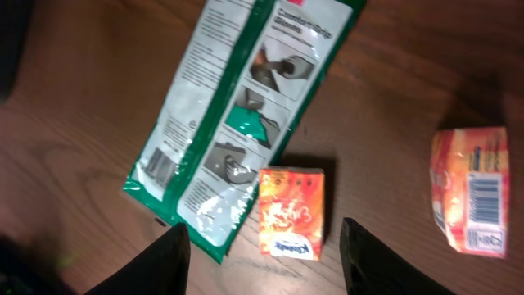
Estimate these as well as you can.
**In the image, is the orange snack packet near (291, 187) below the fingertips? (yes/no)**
No.

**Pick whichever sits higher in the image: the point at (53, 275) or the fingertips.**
The fingertips.

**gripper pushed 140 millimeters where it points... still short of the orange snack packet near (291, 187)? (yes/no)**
No.

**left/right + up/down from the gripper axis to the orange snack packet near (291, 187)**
Right: 25 millimeters and down: 46 millimeters.

